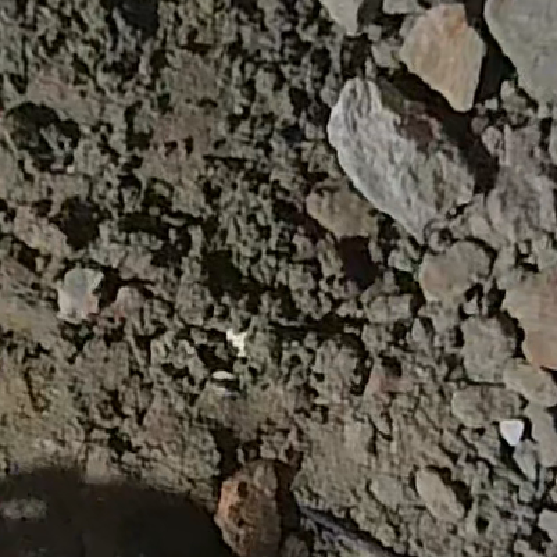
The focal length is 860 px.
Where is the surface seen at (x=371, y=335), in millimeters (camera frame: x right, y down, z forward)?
(51, 32, 476)

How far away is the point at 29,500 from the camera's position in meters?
0.47

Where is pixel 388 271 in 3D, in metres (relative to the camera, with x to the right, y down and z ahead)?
(0.059, -0.003, 0.474)

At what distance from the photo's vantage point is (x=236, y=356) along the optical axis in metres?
0.47

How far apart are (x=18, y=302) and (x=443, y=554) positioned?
0.28 m

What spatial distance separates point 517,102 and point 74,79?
0.23 metres

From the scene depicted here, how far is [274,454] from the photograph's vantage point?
0.47 meters

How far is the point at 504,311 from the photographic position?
0.48 metres

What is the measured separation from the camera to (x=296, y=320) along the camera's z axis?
1.521 feet

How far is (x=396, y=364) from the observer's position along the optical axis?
478 millimetres

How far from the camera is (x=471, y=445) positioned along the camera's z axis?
474 millimetres

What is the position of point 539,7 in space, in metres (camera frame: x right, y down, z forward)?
(0.129, -0.133, 0.455)

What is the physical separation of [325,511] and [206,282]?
146 millimetres

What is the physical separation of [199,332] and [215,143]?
101 mm

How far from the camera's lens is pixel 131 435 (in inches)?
18.39

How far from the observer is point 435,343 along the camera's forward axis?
1.575 ft

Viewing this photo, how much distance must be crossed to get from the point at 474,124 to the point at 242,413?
199mm
